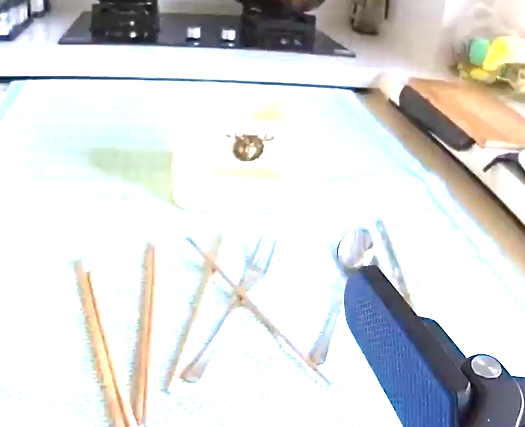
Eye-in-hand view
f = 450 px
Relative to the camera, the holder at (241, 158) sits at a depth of 53.5 centimeters.
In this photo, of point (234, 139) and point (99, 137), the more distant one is point (99, 137).
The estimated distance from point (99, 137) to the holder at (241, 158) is 29.1 centimeters.
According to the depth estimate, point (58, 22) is 110.2 centimeters from the camera.
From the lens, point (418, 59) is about 122.2 centimeters away.
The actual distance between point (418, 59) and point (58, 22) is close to 105.0 centimeters.
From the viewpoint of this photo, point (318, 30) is 131.7 centimeters away.
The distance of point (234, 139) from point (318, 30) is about 95.0 centimeters.
